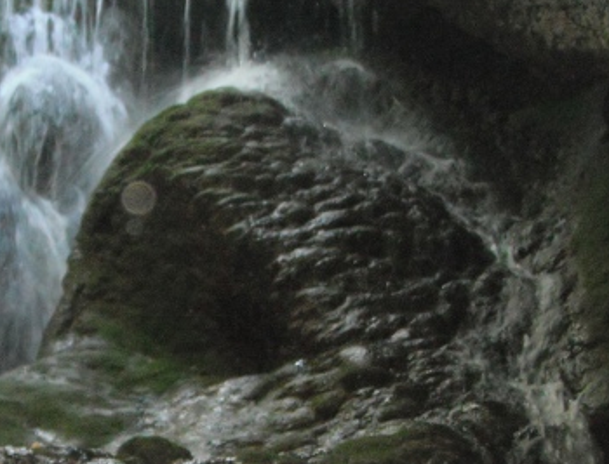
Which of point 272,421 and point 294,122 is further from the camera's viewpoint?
point 294,122

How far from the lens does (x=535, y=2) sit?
18.9 ft

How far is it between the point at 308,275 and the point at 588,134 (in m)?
1.75

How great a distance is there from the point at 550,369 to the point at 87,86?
16.3 ft

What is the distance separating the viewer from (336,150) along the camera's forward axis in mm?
6259

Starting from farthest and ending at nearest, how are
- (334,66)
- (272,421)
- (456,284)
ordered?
1. (334,66)
2. (456,284)
3. (272,421)

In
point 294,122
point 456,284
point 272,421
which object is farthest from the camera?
point 294,122

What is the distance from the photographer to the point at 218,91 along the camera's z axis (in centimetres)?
634

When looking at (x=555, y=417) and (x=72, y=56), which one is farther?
(x=72, y=56)

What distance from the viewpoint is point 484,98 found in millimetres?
6876

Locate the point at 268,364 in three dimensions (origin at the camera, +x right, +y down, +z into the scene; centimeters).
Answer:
(-15, 57, 499)

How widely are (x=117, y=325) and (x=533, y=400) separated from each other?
1.91m

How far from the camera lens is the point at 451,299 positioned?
5090 millimetres

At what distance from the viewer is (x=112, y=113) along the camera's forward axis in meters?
8.54

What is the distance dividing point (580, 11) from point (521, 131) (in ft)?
3.55

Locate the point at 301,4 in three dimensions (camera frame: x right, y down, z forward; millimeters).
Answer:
(-29, -1553, 8158)

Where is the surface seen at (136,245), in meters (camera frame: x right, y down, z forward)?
(-0.82, 0.07, 5.62)

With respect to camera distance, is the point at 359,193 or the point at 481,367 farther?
the point at 359,193

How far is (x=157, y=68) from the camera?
8784 millimetres

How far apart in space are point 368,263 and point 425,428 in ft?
4.20

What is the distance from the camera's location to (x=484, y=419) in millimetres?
4293

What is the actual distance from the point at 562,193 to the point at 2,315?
135 inches

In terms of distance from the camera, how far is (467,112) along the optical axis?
692cm
